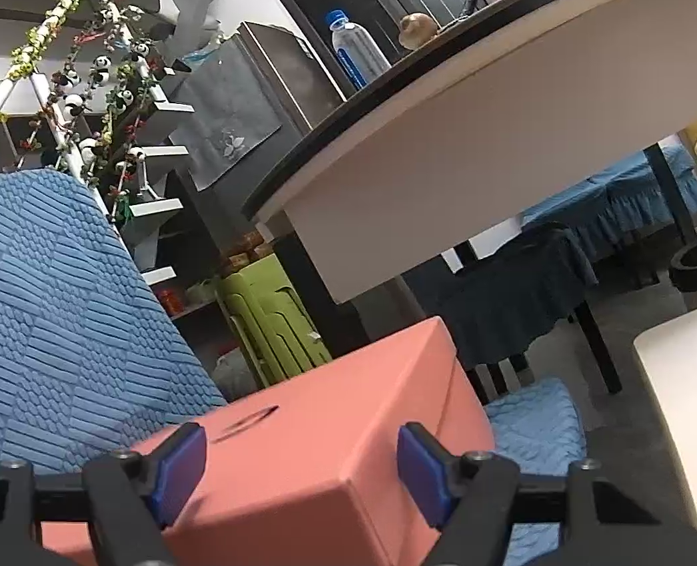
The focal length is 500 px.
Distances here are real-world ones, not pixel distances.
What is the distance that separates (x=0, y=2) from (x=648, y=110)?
3021 millimetres

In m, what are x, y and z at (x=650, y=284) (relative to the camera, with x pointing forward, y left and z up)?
(1.605, -1.123, 0.012)

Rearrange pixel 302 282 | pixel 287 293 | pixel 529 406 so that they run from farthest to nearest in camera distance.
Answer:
pixel 287 293 → pixel 302 282 → pixel 529 406

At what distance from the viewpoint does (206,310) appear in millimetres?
2601

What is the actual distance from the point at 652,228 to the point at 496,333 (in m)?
0.941

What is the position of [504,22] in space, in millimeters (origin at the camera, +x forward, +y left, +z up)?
(407, -151, 245)

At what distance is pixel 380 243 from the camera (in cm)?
62.0

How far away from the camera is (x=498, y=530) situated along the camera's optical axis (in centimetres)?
6.8

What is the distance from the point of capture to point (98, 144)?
1.320 meters

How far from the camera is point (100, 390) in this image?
0.461 meters

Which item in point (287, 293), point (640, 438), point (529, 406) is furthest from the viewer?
point (287, 293)

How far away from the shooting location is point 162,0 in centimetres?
202.9

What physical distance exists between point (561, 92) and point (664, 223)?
142.3cm

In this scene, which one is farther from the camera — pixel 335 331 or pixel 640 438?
pixel 640 438

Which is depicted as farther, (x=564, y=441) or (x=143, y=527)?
(x=564, y=441)

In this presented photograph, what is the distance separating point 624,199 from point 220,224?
5.500 ft

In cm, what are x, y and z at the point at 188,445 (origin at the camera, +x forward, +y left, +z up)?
(11.2, 3.8, -3.9)

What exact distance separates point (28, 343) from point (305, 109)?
1.685 metres

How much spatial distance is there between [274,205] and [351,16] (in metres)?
2.139

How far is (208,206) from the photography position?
7.108 feet

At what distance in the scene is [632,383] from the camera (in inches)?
43.96

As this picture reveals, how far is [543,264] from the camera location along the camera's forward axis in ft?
3.599

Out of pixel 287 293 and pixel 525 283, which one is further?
pixel 287 293
